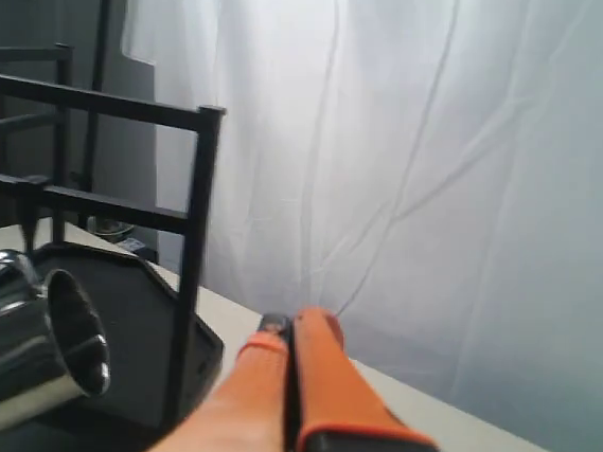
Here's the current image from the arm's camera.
I wonder if the mug near 17,344 is further away from the camera than pixel 482,106. (yes/no)
No.
Is the rack post near 194,254 or is pixel 309,377 the farther one from the camera?
The rack post near 194,254.
i need the depth for pixel 423,326
803 millimetres.
Judging by depth only, is pixel 24,387 nearer to the viewer than pixel 398,94? (yes/no)
Yes.
